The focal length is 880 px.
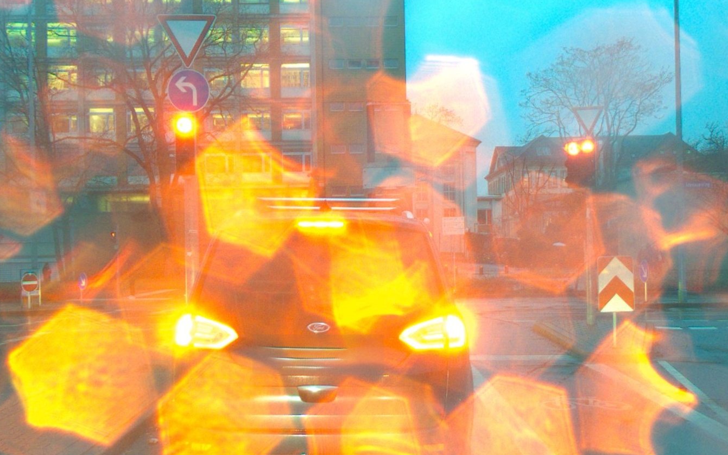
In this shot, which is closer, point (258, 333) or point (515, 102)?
point (258, 333)

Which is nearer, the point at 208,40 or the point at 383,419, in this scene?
the point at 383,419

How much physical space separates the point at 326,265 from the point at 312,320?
0.29 metres

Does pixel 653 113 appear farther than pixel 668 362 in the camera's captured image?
Yes

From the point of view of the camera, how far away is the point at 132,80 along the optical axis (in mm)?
12472

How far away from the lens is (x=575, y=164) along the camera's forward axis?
1247 centimetres

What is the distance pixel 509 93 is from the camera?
51.5ft

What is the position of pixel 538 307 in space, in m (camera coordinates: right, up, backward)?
(2.51, -1.10, -12.50)

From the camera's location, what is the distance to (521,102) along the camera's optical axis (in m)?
12.6

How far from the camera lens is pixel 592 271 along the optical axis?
12444 mm

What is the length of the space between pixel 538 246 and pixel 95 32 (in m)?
6.85

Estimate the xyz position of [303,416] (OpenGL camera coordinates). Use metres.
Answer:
(-0.32, -0.95, -4.59)

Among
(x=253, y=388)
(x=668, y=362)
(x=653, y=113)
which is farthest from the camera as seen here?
(x=653, y=113)

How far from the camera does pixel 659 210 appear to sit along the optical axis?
15.2 m

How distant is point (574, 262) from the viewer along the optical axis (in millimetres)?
12529

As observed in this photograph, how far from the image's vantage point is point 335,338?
15.4 ft

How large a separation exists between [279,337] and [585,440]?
28.4ft

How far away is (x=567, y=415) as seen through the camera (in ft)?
40.3

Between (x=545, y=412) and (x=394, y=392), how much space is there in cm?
813

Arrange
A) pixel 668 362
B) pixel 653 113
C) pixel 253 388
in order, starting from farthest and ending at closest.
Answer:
pixel 653 113, pixel 668 362, pixel 253 388

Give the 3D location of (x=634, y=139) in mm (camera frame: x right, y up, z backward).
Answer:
(4756, 1476, -15303)

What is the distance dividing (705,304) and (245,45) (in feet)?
24.2

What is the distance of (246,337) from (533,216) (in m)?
8.48
